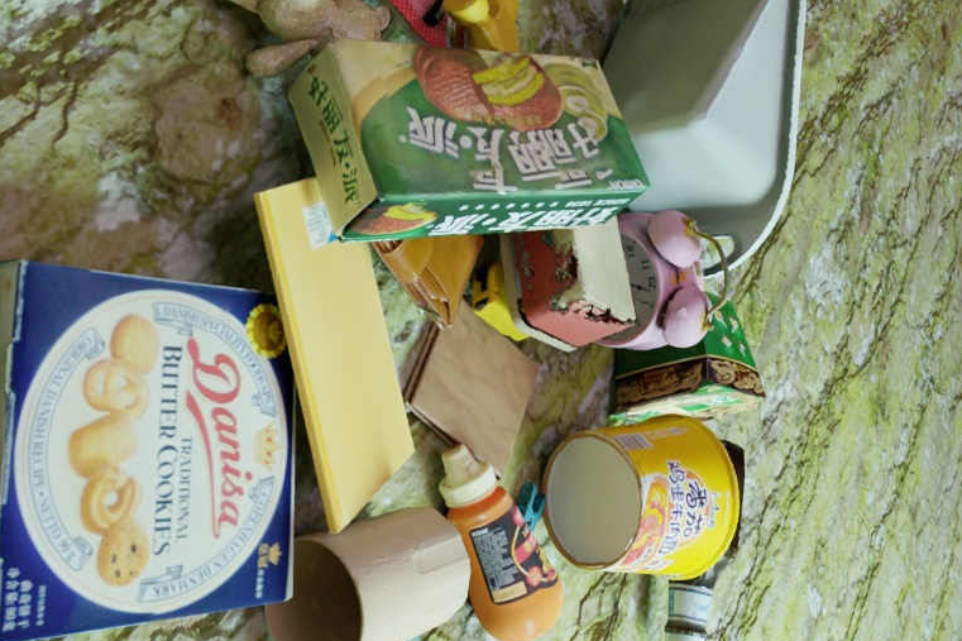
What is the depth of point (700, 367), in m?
1.01
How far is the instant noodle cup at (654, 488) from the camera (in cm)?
94.3
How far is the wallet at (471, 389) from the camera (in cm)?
87.5
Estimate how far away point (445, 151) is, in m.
0.76
